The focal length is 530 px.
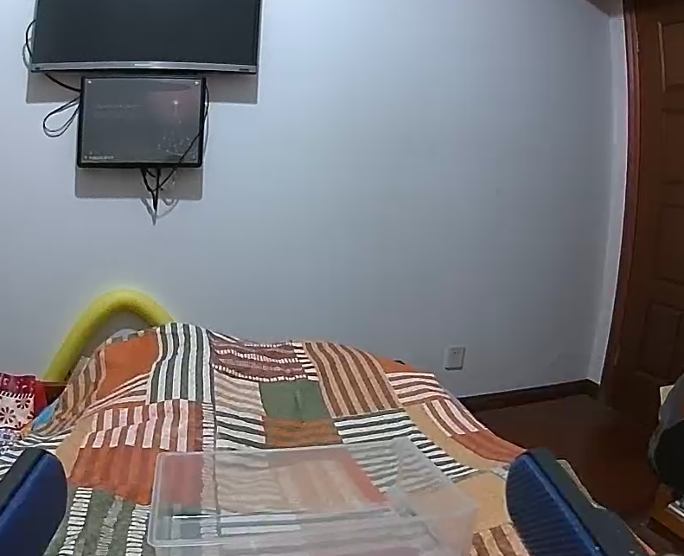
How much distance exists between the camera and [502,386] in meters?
2.272

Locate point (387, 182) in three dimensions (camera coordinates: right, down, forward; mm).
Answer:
(167, -340, 1886)

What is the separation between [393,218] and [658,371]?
136.1 centimetres

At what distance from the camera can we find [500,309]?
2176 millimetres

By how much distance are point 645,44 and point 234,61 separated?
6.040 feet

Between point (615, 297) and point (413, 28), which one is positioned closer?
point (413, 28)

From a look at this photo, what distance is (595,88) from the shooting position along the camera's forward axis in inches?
85.64

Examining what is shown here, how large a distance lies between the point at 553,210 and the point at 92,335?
189.2cm

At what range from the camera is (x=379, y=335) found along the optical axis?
6.523 ft

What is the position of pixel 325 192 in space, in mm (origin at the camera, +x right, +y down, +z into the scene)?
(-54, -293, 1812)

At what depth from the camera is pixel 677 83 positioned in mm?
1862

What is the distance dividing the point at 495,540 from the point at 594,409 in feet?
7.057

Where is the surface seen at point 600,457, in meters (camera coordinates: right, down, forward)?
(1.025, 0.682, 1.821)

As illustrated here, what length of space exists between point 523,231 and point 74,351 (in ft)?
5.847

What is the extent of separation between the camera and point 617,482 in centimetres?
162.7

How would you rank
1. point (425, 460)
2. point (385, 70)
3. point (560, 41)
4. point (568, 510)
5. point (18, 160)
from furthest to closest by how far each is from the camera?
point (560, 41) → point (385, 70) → point (18, 160) → point (425, 460) → point (568, 510)

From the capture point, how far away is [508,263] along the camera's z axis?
2.144m

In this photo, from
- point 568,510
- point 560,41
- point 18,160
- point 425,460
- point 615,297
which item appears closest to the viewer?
point 568,510

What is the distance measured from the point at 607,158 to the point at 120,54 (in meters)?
2.099

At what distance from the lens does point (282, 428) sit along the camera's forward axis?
2.584 ft

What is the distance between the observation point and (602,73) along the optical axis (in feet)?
7.161

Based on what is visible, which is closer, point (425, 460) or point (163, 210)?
point (425, 460)
